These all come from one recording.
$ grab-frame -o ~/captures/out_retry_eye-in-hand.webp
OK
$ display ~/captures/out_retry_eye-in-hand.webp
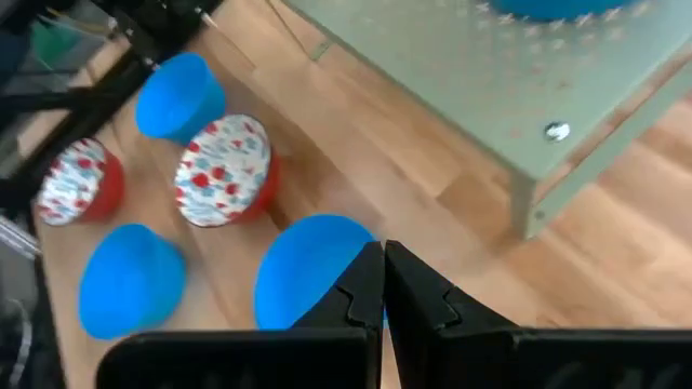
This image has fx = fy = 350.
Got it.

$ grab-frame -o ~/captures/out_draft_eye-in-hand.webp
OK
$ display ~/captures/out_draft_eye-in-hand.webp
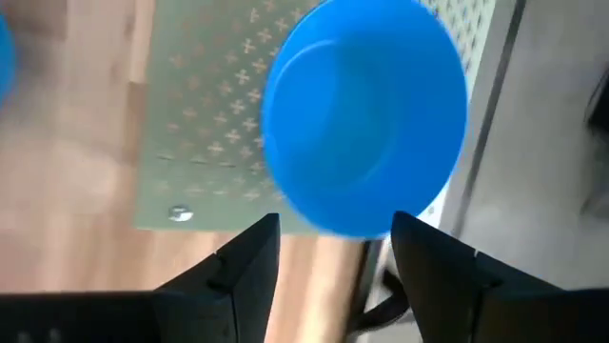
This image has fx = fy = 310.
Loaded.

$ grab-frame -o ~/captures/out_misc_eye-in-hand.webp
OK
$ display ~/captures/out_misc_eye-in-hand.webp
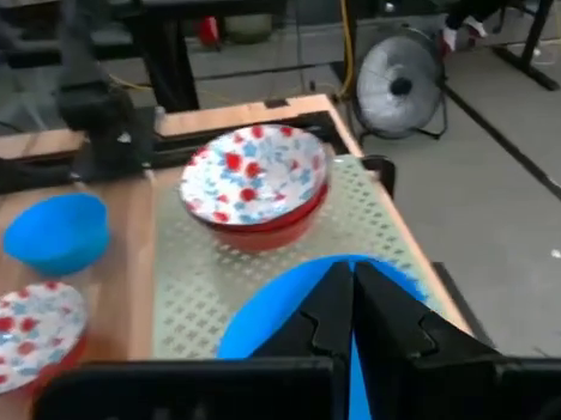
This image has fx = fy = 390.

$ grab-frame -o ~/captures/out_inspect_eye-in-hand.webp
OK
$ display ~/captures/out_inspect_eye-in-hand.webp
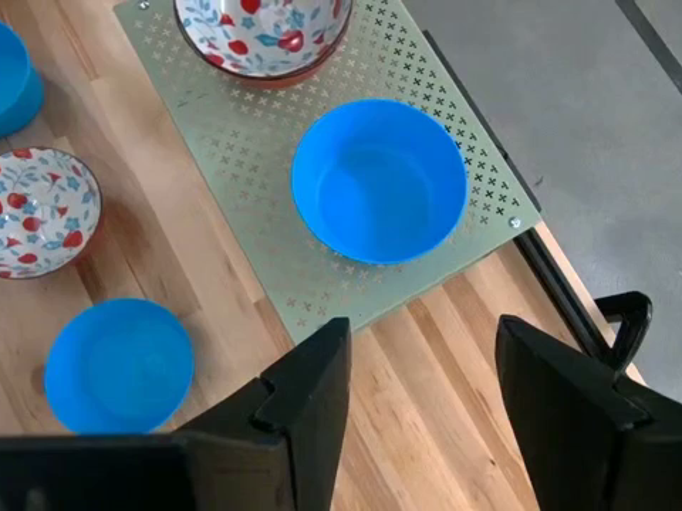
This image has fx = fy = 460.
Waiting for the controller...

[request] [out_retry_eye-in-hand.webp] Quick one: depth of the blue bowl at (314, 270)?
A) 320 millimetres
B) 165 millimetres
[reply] A
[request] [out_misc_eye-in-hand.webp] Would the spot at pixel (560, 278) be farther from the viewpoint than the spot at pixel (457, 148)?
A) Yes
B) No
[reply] B
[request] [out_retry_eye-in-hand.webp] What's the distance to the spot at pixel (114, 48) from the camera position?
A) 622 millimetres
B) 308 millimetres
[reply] A
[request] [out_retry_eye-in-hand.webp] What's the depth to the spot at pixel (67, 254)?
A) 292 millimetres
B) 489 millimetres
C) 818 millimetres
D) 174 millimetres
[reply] B
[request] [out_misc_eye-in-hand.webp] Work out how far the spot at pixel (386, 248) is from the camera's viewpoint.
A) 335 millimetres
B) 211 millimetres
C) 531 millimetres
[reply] A
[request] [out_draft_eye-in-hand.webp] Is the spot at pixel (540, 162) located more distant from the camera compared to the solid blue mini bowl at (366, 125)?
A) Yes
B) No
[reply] A
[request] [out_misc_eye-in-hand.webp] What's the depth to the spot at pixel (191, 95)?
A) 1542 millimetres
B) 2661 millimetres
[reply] A
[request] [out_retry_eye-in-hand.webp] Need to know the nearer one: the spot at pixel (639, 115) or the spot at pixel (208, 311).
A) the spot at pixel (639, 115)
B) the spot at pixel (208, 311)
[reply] A
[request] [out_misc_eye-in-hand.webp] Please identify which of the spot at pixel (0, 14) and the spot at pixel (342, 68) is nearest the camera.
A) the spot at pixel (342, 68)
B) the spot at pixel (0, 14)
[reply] B
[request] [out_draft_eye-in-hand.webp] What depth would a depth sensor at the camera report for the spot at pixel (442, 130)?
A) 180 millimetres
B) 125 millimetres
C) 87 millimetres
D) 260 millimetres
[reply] A
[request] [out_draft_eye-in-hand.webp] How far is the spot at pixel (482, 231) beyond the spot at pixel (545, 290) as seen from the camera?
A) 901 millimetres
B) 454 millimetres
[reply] B
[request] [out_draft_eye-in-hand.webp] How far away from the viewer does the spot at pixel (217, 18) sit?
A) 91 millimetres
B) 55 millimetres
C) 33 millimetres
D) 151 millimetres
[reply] D
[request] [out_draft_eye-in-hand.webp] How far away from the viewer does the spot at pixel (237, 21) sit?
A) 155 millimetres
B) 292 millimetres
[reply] A
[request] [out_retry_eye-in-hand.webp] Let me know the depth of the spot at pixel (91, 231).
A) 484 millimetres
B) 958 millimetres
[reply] A
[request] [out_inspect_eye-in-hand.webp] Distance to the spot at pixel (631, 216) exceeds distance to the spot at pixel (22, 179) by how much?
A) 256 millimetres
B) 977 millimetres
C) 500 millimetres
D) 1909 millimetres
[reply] B
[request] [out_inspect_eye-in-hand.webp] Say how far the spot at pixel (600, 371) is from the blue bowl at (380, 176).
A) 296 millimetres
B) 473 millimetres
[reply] A
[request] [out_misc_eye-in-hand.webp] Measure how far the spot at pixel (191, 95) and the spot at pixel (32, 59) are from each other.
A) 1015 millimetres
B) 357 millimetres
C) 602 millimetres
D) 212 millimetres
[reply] C
